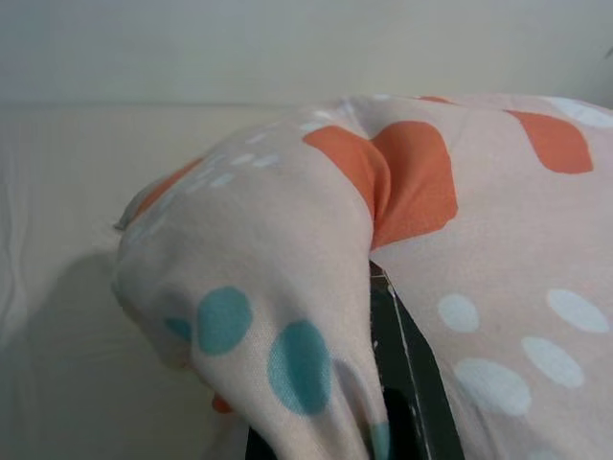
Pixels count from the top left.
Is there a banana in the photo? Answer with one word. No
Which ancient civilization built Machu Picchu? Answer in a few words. The Inca
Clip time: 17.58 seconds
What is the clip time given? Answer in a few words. 17.58 seconds
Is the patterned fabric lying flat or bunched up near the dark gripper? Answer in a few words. Bunched up
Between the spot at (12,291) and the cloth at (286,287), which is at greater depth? The spot at (12,291).
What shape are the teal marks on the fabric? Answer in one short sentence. They are rounded ovals.
